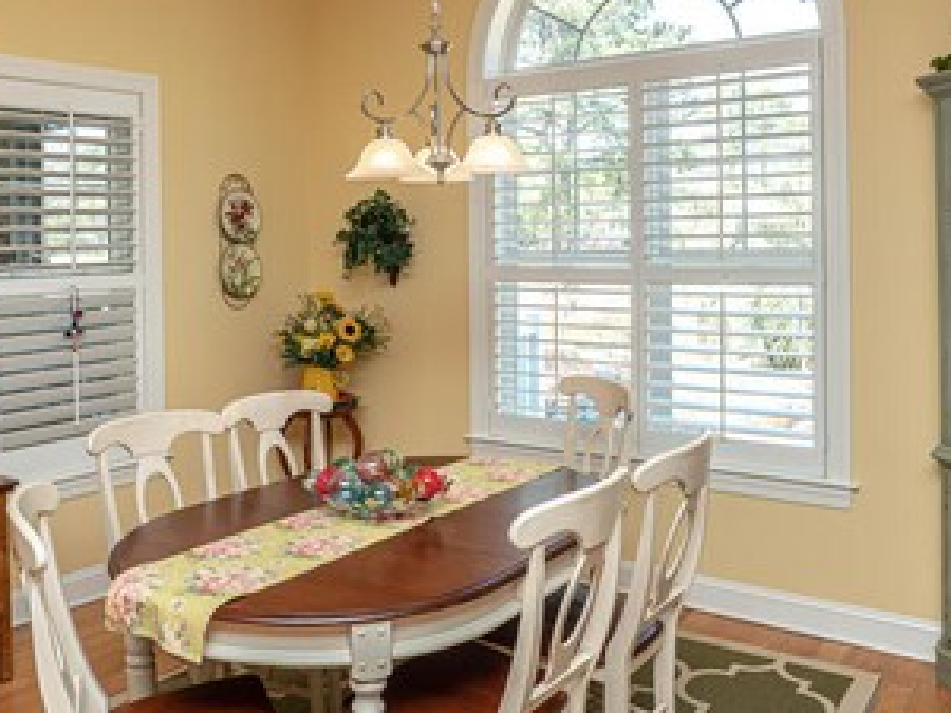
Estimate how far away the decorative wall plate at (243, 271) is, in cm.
526.2
